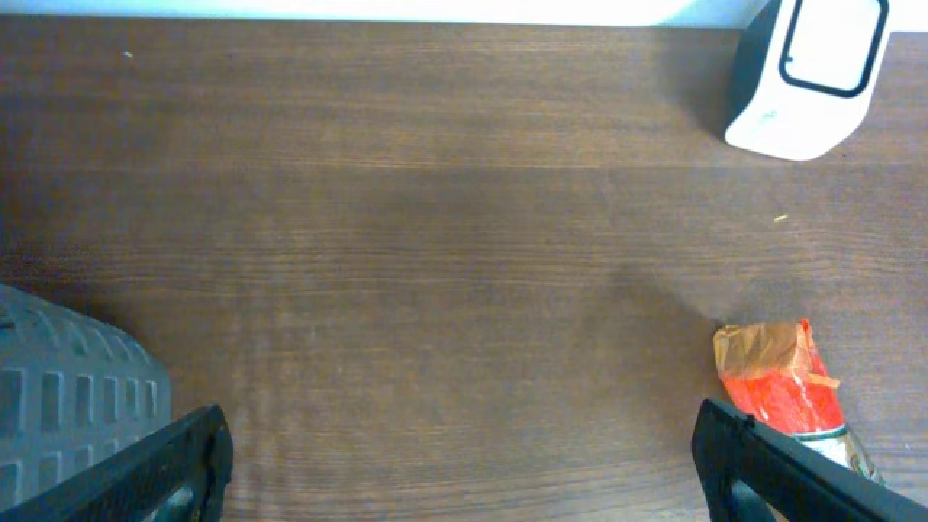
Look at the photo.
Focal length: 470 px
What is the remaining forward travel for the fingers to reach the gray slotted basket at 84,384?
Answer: Approximately 11.0 centimetres
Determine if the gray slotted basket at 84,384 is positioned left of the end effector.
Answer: Yes
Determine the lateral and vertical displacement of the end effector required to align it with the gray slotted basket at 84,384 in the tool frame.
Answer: 18.9 centimetres to the left / 8.5 centimetres down
